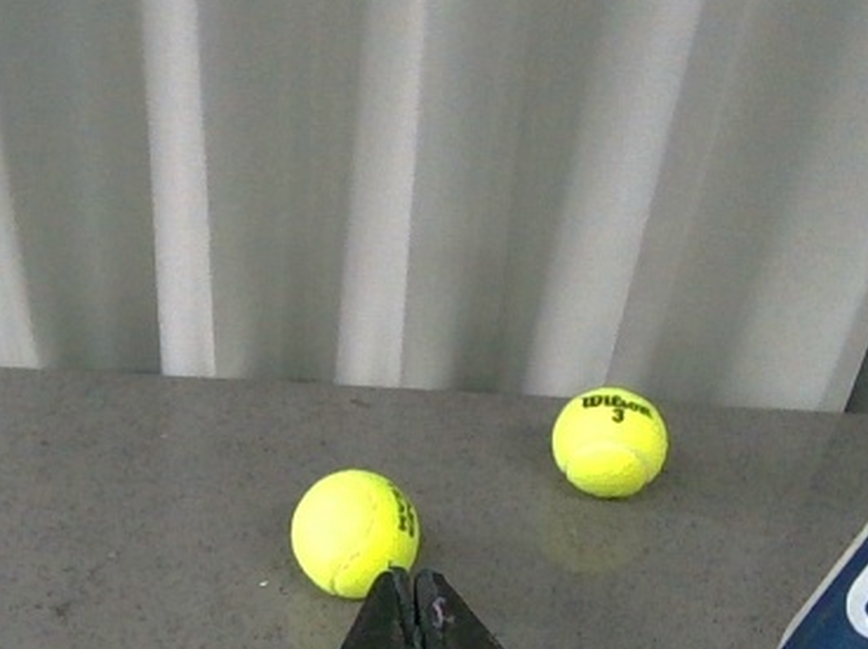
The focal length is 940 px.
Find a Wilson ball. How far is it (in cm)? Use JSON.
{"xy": [610, 438], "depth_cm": 56.5}
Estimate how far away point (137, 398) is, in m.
0.66
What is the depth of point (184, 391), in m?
0.68
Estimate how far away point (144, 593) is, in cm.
49.4
